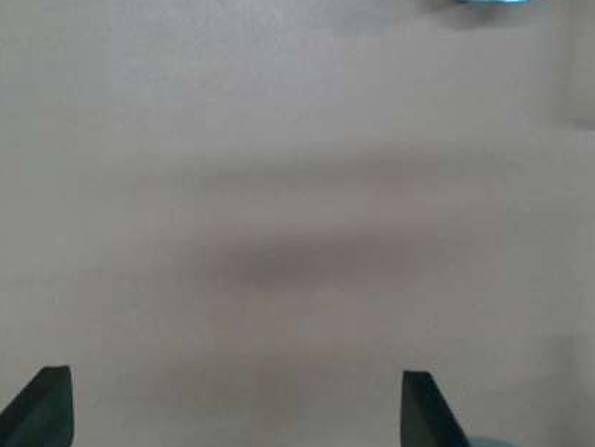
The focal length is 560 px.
Prompt: What's farther from the viewpoint: the point at 226,23 or the point at 413,418?
Response: the point at 226,23

Prompt: What's farther from the viewpoint: the point at 393,408 or the point at 61,115?
Response: the point at 393,408

Prompt: Tell me how far into the scene the point at 184,346 sits, measured from the camera.
Response: 56.6 centimetres

Prompt: camera to the point at 236,360 distance pls
Response: 57.2 centimetres

Prompt: what is distance of the point at 222,242 to the camera
Response: 54.0 centimetres

